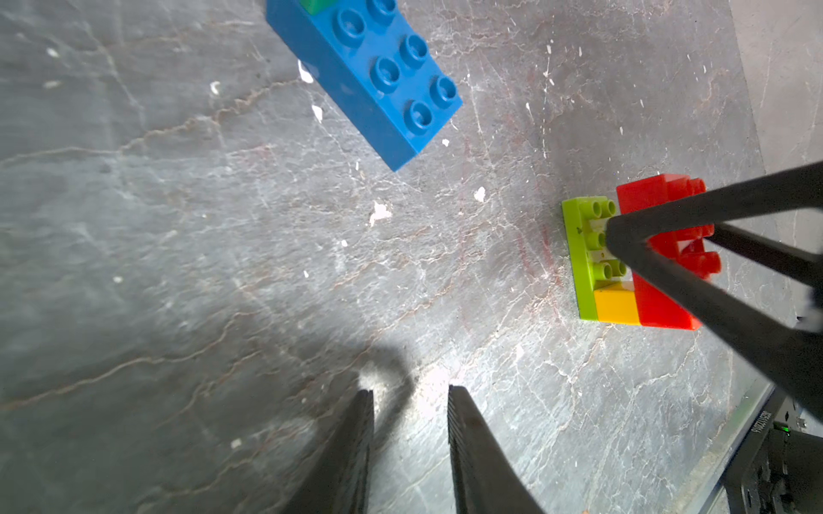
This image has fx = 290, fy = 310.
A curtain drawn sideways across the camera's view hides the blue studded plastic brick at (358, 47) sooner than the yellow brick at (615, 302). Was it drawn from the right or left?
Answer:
Left.
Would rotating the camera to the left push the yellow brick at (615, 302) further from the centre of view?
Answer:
Yes.
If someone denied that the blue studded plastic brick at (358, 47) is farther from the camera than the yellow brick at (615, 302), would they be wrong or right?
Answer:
Right.
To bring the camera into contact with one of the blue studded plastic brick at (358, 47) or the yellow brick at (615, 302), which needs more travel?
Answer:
The yellow brick.
